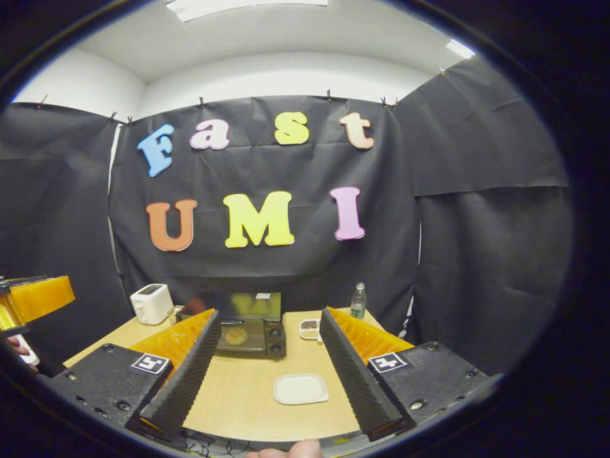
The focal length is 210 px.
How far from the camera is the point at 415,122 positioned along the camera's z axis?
0.969 meters

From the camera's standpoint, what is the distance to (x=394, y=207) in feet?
3.580

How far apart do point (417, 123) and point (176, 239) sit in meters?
1.629

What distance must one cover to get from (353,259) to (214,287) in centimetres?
76.6

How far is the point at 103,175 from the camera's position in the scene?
614 millimetres

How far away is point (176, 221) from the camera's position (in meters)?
0.911

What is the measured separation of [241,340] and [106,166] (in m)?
1.165

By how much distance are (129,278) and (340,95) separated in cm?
186.8

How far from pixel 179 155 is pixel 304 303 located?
3.828 feet

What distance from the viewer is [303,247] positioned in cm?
102.9

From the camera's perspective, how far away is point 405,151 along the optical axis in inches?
43.62

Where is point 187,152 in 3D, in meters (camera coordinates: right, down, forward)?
(-0.639, -0.498, 0.921)

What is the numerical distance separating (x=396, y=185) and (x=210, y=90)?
1.429 metres

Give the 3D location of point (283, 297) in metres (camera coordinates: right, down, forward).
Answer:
(-0.102, 0.408, 1.008)

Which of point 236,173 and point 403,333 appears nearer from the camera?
point 236,173

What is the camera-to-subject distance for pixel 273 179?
3.361 feet

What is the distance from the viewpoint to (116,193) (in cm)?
69.6

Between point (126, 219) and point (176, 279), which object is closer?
point (126, 219)

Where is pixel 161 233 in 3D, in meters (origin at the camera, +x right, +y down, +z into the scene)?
(-0.733, 0.020, 0.856)

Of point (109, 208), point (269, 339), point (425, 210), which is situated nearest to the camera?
point (269, 339)

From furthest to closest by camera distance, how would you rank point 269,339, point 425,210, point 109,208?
1. point 425,210
2. point 109,208
3. point 269,339

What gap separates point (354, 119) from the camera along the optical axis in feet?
3.571
